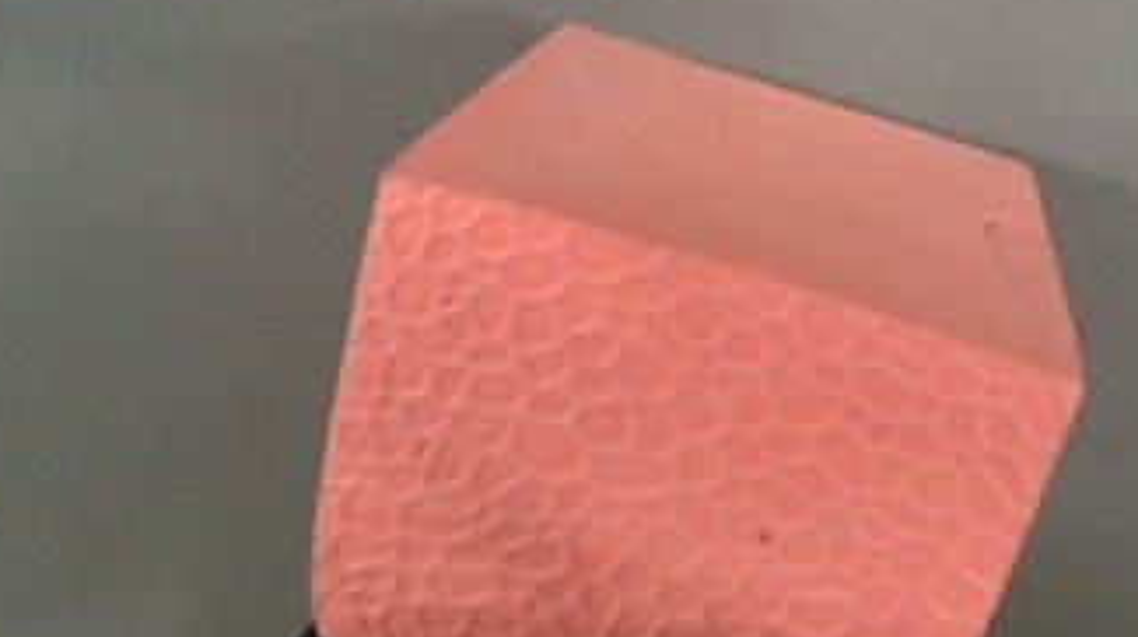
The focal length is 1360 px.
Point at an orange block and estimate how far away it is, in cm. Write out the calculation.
Position in the image: (712, 369)
Opposite edges: (346, 355), (1008, 576)
Size in the image = √((1008 − 346)² + (576 − 355)²) = 698 px
Physical size ≈ 5.5 cm
Distance from the camera = focal length × physical size ÷ size in the image = 1360 × 5.5 ÷ 698 = 10.7 cm
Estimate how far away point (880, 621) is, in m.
0.109
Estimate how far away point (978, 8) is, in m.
0.187
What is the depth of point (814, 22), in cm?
19.0
